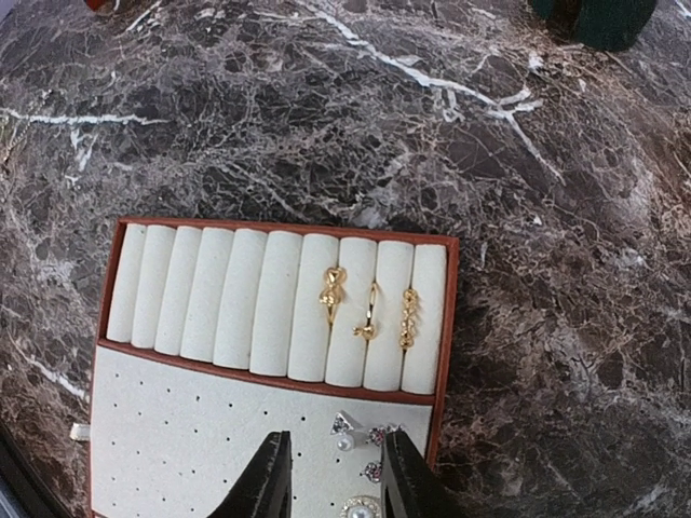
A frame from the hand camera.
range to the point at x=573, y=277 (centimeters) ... 14.4
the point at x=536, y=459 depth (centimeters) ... 12.9
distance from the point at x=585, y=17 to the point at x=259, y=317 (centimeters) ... 23.8
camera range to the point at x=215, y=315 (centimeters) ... 14.1
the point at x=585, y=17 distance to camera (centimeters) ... 14.8
